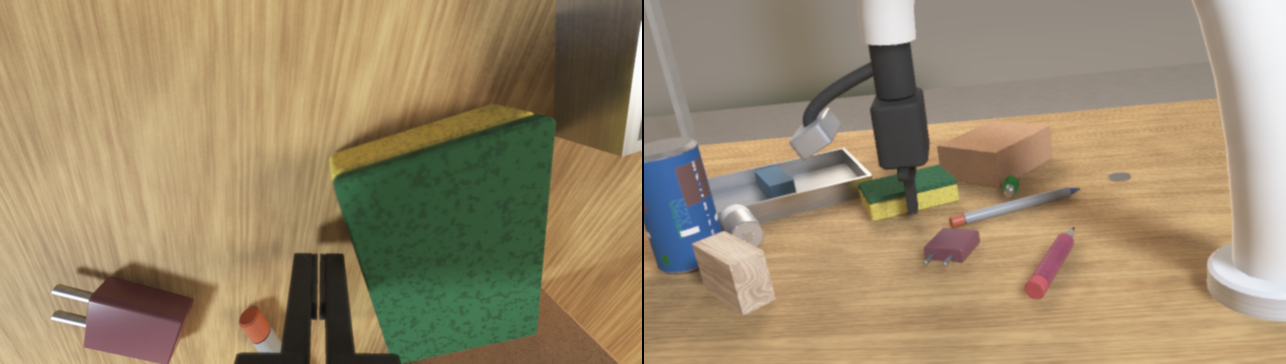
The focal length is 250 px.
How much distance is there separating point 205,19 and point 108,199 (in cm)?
8.2

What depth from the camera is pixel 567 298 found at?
139mm

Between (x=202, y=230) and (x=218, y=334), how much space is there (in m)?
0.07

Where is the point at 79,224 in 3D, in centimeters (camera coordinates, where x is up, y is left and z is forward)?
(-1.9, 10.5, 10.9)

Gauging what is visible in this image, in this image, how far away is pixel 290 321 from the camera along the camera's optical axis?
79 mm

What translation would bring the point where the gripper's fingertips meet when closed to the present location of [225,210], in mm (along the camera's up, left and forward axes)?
(22, 40, 0)

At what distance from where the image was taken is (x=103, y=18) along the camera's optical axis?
7.8 centimetres

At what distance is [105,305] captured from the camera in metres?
0.11

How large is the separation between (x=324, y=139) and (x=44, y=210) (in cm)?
12.2

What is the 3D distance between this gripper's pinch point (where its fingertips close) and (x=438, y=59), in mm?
90

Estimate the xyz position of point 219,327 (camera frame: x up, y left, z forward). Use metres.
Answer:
(-0.082, 0.057, 0.141)

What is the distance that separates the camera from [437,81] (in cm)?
8.8

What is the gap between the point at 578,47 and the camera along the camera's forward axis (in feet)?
0.25

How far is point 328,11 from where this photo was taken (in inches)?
3.09

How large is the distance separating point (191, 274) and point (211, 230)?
1.18 inches

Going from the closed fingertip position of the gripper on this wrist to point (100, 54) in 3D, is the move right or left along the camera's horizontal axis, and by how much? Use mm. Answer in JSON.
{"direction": "left", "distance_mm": 71}

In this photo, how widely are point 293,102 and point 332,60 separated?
0.063 ft

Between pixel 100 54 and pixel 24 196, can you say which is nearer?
pixel 100 54

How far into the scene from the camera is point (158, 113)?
0.296 ft

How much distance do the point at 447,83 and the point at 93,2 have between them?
0.12 meters

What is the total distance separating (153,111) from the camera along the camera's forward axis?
90mm

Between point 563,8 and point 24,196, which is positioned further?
point 24,196

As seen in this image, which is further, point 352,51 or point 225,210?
point 225,210

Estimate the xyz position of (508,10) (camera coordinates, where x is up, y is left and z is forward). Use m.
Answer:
(0.055, -0.060, 0.080)
